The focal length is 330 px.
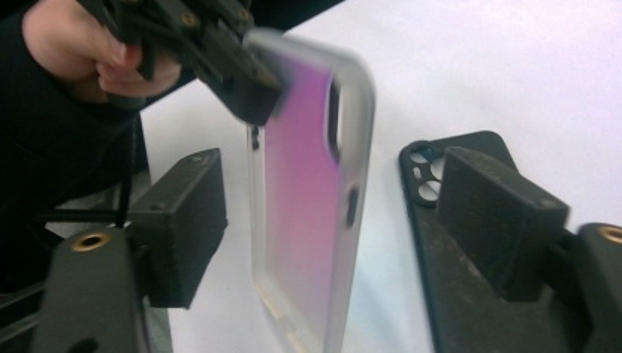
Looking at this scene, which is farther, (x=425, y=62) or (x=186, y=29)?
(x=425, y=62)

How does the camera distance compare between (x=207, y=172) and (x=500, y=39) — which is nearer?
(x=207, y=172)

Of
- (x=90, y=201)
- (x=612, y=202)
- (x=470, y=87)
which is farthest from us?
(x=90, y=201)

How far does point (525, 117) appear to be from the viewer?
260 millimetres

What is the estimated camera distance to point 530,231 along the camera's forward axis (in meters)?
0.07

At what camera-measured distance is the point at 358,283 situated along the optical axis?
0.22m

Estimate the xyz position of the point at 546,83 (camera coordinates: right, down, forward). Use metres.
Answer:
(0.200, -0.079, 0.275)

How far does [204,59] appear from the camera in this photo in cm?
13.2

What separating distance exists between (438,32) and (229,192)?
0.955 feet

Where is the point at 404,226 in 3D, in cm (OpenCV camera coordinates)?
(6.7, 3.6, 23.3)

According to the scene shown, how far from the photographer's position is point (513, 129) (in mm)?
256

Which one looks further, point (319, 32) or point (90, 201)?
point (90, 201)

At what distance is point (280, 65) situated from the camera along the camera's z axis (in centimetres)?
13.5

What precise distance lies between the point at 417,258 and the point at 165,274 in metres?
0.18

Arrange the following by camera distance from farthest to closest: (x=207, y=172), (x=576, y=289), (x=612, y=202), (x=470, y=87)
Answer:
(x=470, y=87)
(x=612, y=202)
(x=207, y=172)
(x=576, y=289)

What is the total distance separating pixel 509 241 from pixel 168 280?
3.14 inches

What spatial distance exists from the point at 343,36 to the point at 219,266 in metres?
0.32

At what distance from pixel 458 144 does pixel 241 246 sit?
7.49 inches

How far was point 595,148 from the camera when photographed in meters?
0.23

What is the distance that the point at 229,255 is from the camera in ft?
0.87

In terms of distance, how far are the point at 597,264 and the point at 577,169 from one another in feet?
0.68

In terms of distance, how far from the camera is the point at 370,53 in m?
0.38

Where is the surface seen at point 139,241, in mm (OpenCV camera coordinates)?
(-38, 15, 72)
